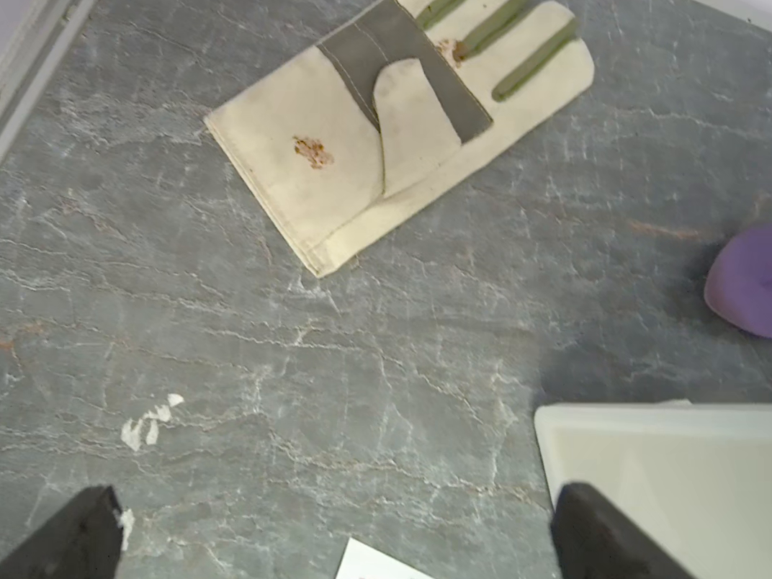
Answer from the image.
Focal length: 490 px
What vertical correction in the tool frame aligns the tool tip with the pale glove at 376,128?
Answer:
Jog 0.1 centimeters up.
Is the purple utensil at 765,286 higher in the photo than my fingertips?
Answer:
Yes.
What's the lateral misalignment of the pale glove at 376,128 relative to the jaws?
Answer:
Looks like 3.5 centimeters to the right.
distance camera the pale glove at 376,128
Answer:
Depth: 33.4 centimeters.
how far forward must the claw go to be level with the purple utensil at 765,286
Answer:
Estimated 20.9 centimeters.
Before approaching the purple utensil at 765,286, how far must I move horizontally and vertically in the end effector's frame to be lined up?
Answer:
Move the gripper 28.9 centimeters to the right and 8.2 centimeters down.
